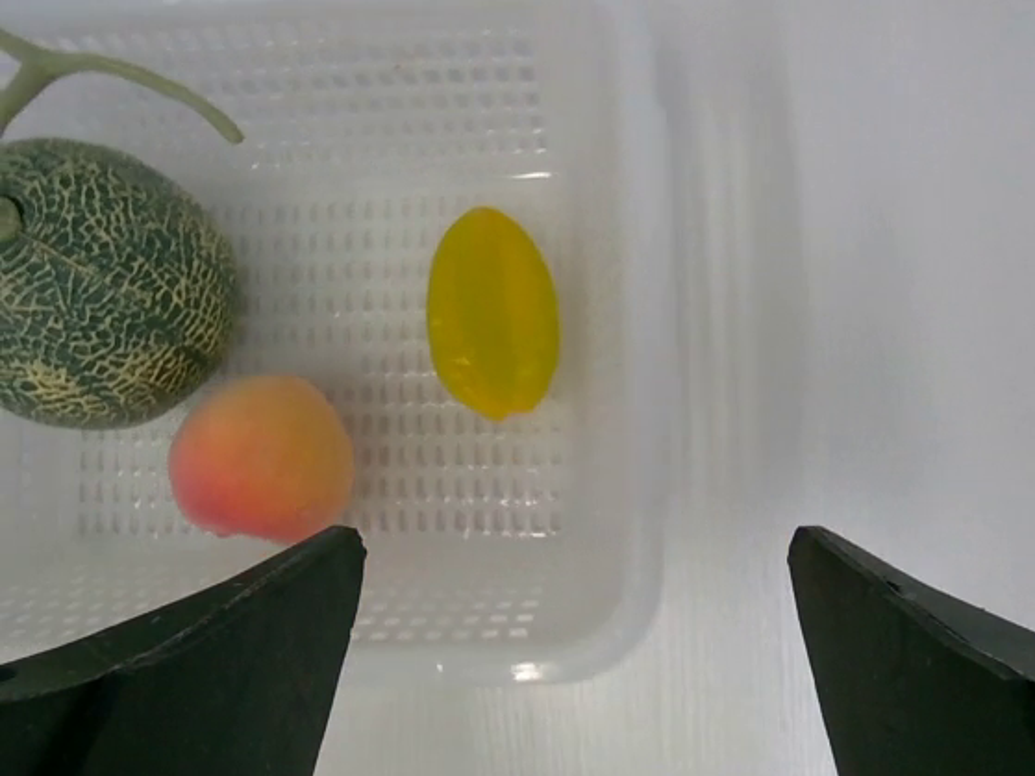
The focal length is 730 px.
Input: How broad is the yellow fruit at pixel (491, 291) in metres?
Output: 0.056 m
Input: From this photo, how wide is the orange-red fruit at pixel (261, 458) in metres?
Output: 0.073 m
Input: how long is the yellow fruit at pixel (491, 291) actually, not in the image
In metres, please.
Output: 0.097 m
